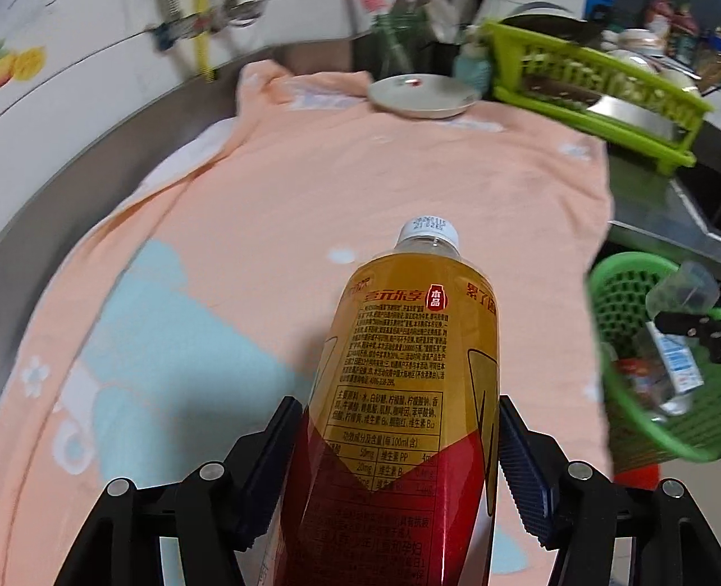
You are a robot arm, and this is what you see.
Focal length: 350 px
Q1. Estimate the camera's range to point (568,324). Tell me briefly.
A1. Around 23.1 centimetres.

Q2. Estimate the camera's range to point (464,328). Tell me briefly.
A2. Around 10.4 centimetres.

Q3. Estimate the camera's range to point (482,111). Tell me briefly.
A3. Around 48.4 centimetres.

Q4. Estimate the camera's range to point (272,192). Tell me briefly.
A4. Around 36.4 centimetres.

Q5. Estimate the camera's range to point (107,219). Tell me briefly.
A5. Around 29.8 centimetres.

